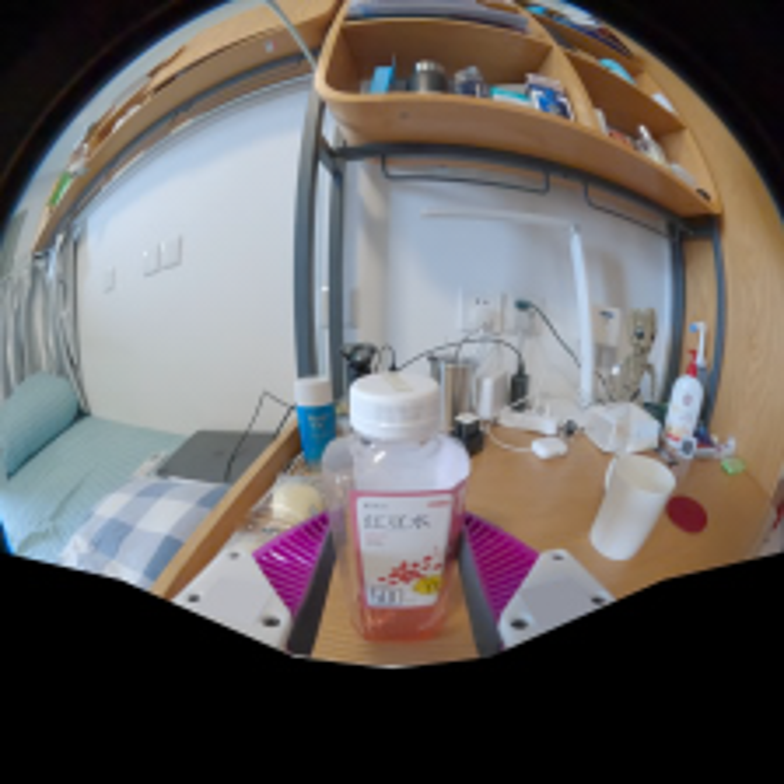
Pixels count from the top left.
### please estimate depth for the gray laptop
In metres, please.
~0.561 meters.

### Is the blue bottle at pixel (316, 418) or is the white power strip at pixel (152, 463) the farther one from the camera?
The white power strip.

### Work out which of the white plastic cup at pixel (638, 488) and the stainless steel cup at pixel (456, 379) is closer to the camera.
The white plastic cup.

